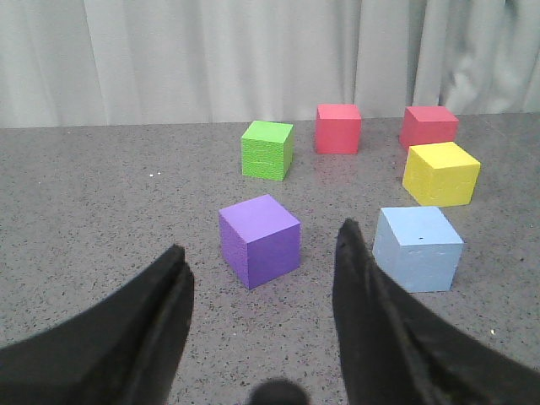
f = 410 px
Q1. Which of the pebbled block at (338, 124) or the smooth block at (441, 173) would a right-to-left scan of the image pass over first?
A1. the smooth block

Q2. If this photo were rotated a quarter turn counterclockwise, would the pebbled block at (338, 124) end up below or above the smooth block at (441, 173)?
A2. below

